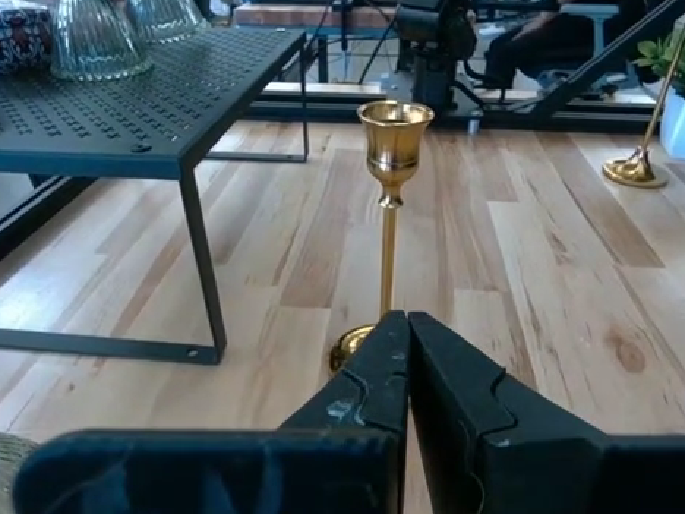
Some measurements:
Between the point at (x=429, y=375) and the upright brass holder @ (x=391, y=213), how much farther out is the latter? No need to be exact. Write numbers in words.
fifteen centimetres

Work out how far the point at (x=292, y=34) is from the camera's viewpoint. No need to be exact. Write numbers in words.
forty-six centimetres

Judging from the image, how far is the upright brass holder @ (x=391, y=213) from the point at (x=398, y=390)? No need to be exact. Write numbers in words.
sixteen centimetres

